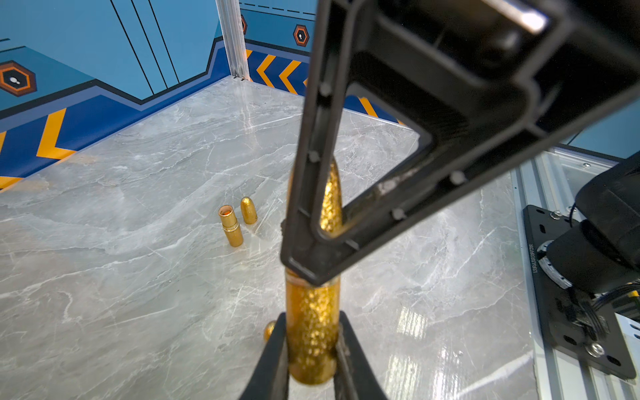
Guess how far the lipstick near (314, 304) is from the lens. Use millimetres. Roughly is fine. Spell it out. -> seventy-one millimetres
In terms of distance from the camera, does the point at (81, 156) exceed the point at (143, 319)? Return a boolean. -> true
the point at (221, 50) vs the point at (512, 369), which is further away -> the point at (221, 50)
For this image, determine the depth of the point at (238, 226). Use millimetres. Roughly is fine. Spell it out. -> two hundred seventy-five millimetres
